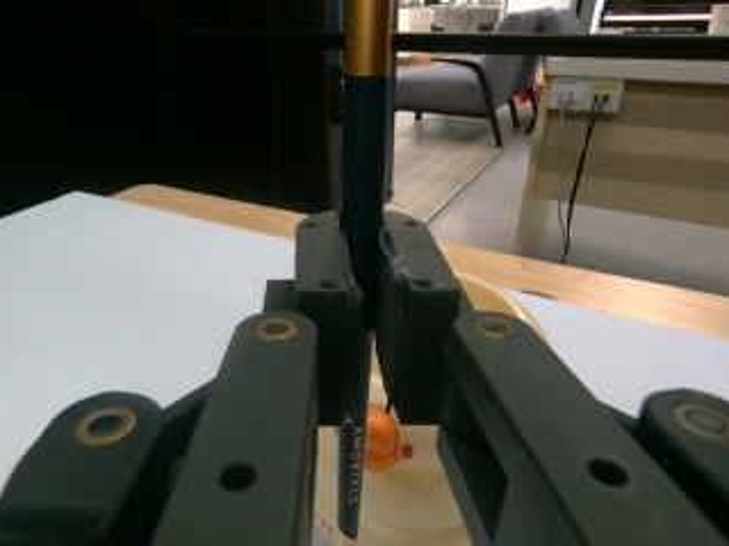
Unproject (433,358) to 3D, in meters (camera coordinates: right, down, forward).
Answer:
(0.011, 0.013, 0.079)

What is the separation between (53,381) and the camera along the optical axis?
0.982 ft

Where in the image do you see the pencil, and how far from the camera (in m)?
(367, 205), 0.084 m

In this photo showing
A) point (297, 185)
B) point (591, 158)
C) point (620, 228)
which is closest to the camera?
point (591, 158)

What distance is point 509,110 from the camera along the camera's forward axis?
12.496ft

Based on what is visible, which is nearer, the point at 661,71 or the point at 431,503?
the point at 431,503

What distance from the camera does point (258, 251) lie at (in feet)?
1.502

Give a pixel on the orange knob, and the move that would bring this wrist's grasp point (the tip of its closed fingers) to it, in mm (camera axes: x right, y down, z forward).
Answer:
[379,435], offset (4, 42, 42)

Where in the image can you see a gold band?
(370, 35)

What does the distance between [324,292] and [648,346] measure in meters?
0.333

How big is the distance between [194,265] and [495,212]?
1.951 meters

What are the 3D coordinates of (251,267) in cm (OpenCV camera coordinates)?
(-9.9, -0.5, 42.9)

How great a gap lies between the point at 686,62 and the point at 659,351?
46.98 inches

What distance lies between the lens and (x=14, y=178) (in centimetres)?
113.0

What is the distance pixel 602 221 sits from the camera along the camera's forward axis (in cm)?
217.5

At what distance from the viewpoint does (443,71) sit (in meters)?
3.146

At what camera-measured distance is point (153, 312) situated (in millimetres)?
368

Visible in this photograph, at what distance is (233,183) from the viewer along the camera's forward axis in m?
1.558

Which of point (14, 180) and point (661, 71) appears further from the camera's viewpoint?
point (661, 71)

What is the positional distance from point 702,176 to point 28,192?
1.700 m
